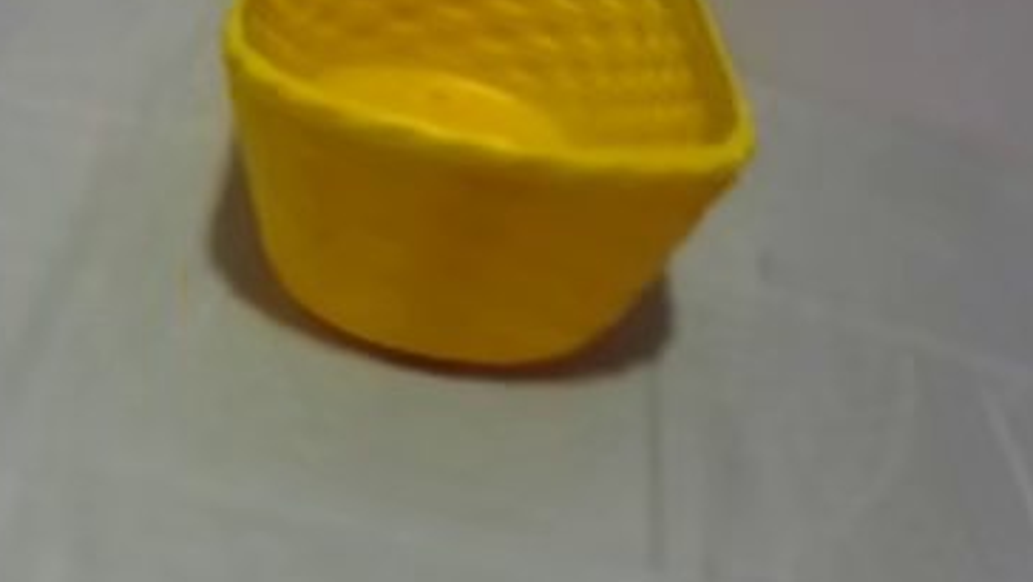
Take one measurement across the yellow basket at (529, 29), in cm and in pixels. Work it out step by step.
Real size ≈ 16.6 cm
Opposite edges: (242, 140), (753, 140)
Size in pixels = 753 - 242 = 511 px
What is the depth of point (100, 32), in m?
0.493
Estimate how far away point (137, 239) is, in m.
0.405
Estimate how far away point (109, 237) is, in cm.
40.3
